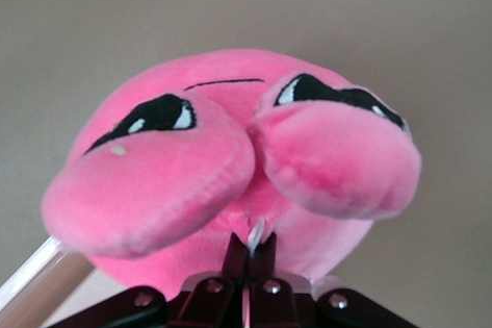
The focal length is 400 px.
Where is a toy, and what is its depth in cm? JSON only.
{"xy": [251, 145], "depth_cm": 14.0}
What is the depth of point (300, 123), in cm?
14.3
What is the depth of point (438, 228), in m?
0.51
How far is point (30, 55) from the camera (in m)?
0.46
